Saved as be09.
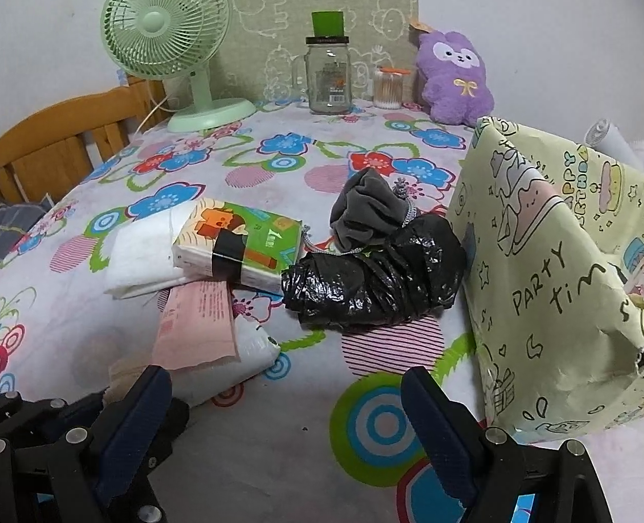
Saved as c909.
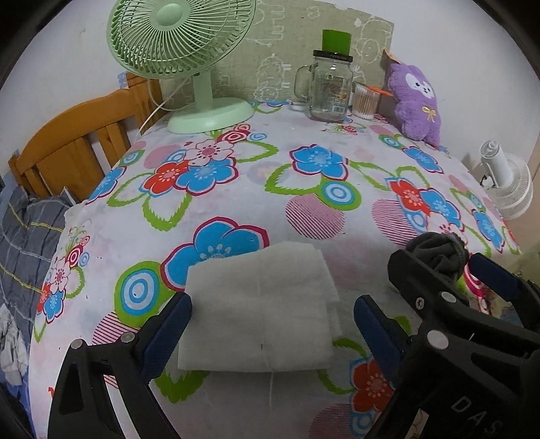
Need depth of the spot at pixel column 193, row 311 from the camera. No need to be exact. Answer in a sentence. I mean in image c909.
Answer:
Along the camera's viewing axis, the spot at pixel column 193, row 311 is 11 cm out.
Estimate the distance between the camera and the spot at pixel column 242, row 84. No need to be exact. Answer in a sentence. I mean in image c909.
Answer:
The distance between the lens and the spot at pixel column 242, row 84 is 39 cm.
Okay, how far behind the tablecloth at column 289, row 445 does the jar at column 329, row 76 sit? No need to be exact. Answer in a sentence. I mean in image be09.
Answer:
With the tablecloth at column 289, row 445 set to zero depth, the jar at column 329, row 76 sits at 33 cm.
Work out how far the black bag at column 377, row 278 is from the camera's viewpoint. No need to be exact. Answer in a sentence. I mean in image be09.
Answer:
Seen from the camera, the black bag at column 377, row 278 lies at a depth of 17 cm.
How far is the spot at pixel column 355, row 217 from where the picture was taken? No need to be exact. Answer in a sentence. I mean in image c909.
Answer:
Measured from the camera, the spot at pixel column 355, row 217 is 18 cm away.
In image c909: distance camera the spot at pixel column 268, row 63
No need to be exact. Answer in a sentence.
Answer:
The camera's distance to the spot at pixel column 268, row 63 comes out to 35 cm.
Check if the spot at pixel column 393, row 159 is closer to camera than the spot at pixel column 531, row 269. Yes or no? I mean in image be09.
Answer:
no
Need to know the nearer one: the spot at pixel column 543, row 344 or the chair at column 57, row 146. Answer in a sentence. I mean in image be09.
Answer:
Of the spot at pixel column 543, row 344 and the chair at column 57, row 146, the lower depth value goes to the spot at pixel column 543, row 344.
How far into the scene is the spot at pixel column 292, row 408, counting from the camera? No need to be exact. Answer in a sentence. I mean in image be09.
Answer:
Along the camera's viewing axis, the spot at pixel column 292, row 408 is 14 cm out.
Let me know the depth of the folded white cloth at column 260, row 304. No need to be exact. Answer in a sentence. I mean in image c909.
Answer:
The range from the camera to the folded white cloth at column 260, row 304 is 11 cm.
